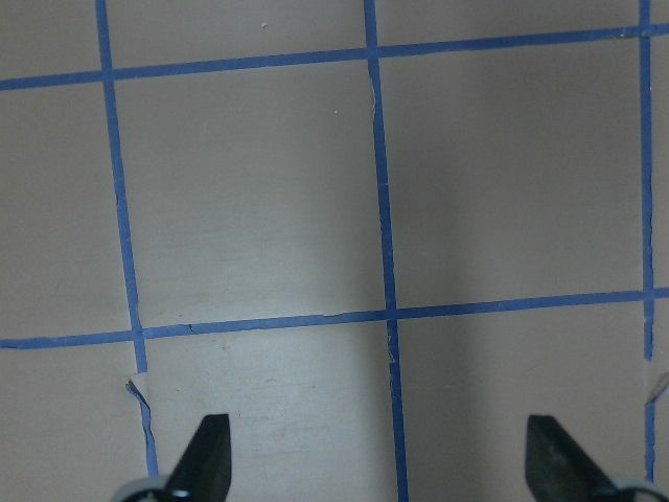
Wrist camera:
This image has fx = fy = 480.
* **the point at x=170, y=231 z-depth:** 45.3 centimeters
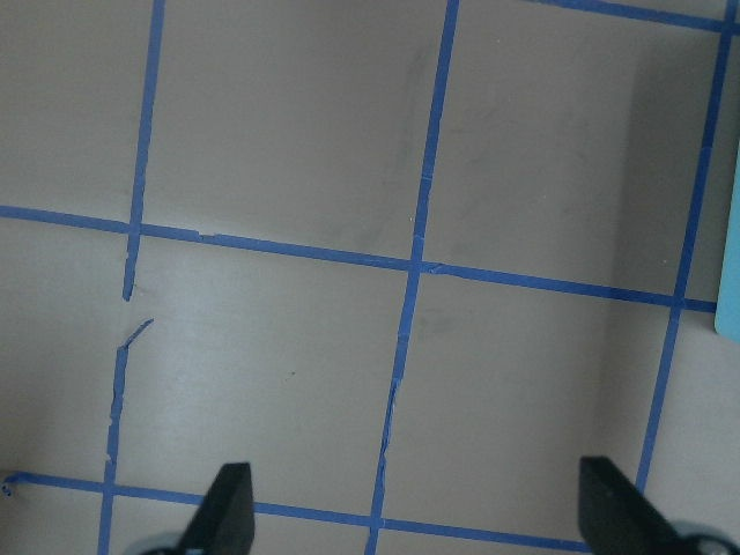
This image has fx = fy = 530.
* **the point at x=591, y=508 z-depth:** 13.8 centimeters
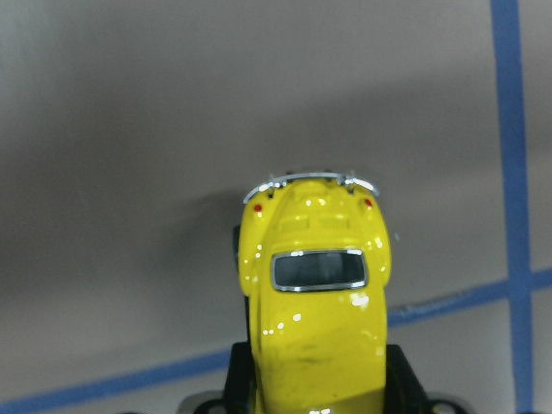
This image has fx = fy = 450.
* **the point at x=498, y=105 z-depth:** 16.9 centimeters
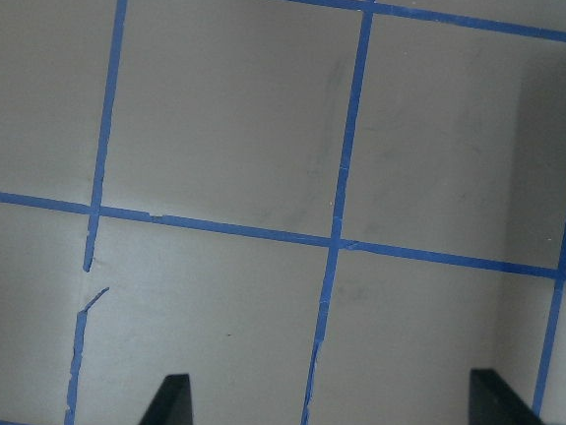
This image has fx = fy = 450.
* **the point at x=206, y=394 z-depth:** 48.1 centimeters
